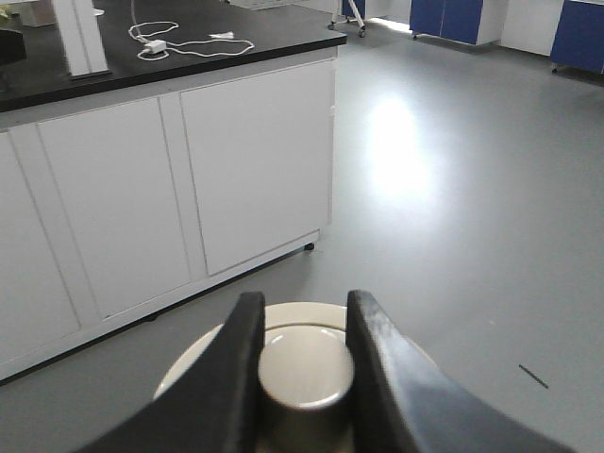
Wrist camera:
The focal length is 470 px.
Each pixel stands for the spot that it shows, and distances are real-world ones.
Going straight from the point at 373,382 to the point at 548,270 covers 1.81 m.
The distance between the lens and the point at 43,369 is 1.35 m.
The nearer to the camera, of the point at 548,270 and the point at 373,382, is the point at 373,382.
